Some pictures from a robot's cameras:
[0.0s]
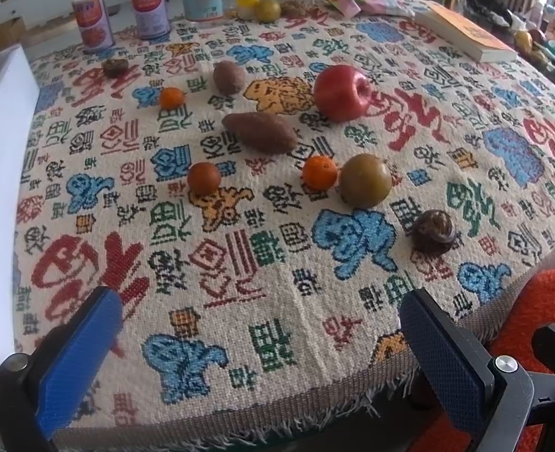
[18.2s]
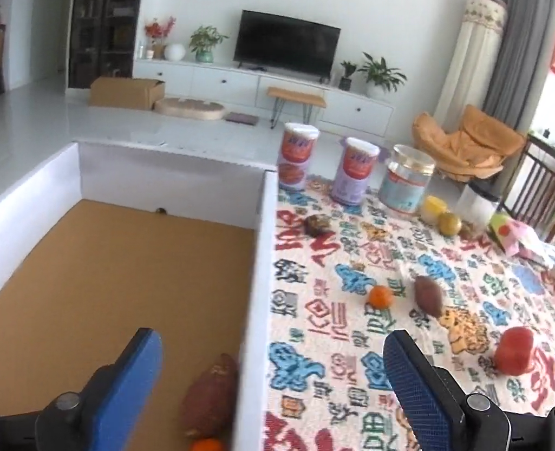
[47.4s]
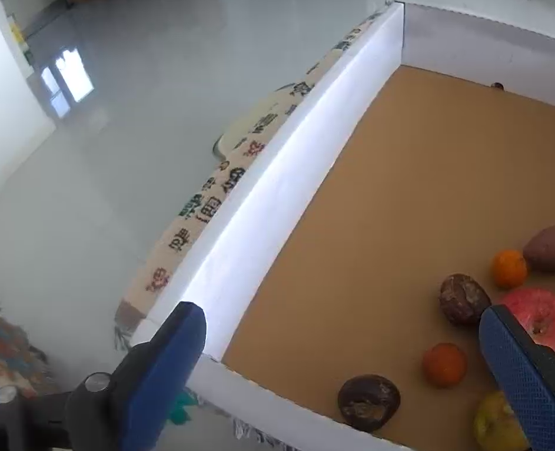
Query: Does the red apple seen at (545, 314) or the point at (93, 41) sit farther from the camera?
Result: the point at (93, 41)
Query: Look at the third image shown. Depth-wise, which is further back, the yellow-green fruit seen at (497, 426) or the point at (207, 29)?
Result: the point at (207, 29)
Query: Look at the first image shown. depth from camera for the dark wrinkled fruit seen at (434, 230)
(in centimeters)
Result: about 27.4 cm
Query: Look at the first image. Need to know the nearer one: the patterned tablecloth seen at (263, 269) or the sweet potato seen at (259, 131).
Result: the patterned tablecloth
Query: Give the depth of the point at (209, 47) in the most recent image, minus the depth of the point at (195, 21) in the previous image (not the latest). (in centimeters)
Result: -67.1 cm
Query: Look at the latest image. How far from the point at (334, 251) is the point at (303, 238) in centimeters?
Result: about 3.1 cm
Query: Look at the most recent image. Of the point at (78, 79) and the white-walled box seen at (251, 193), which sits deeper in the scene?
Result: the point at (78, 79)
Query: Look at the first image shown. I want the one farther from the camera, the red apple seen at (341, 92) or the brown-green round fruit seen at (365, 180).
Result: the red apple
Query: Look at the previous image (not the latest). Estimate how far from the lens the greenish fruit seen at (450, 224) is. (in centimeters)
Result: about 61.7 cm
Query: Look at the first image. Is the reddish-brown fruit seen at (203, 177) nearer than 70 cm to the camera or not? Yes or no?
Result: yes
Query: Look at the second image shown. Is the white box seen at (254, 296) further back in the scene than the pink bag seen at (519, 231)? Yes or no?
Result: no
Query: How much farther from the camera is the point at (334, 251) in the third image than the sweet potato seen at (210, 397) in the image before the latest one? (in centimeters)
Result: 7.7 cm
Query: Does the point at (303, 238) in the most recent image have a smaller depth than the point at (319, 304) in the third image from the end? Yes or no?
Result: no
